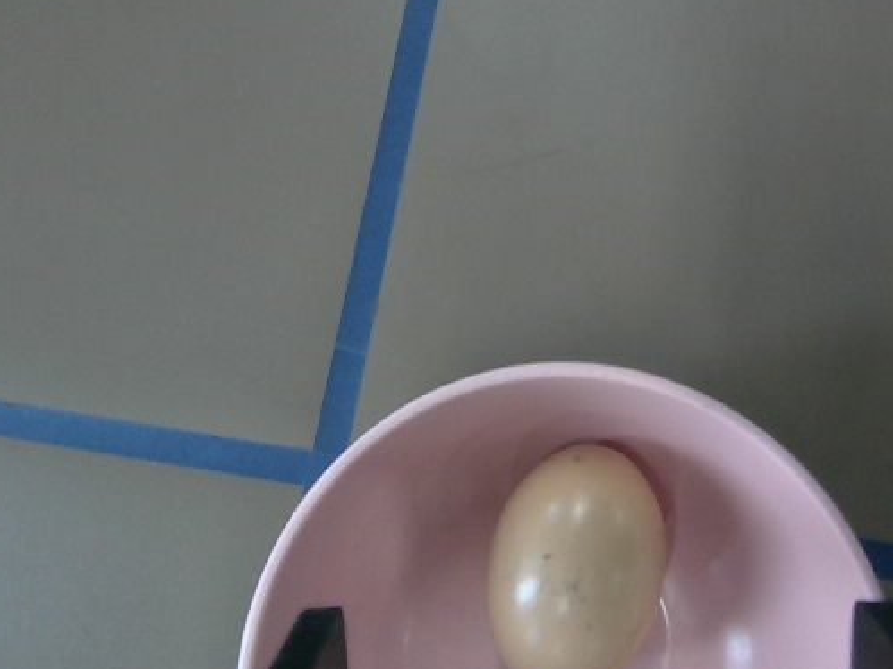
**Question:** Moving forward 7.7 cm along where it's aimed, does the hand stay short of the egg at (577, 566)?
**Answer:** no

